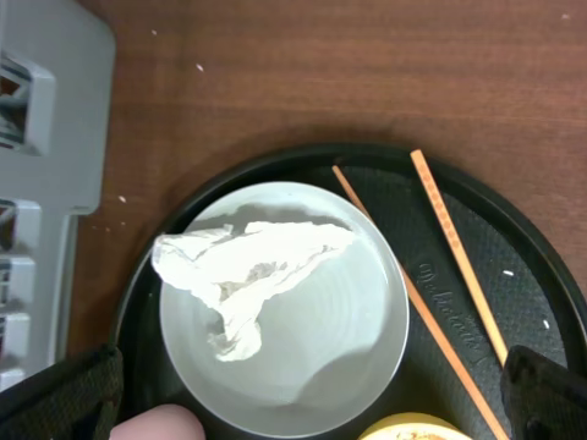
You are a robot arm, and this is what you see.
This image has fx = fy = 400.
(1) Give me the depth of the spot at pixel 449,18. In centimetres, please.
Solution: Around 30.3 cm.
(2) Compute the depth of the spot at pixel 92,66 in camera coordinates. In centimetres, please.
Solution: Around 33.0 cm.
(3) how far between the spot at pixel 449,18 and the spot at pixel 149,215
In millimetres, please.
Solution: Around 290 mm.
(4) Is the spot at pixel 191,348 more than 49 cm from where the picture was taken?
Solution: No.
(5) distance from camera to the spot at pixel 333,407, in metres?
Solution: Around 0.290 m.
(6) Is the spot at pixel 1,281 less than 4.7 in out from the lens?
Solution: No.
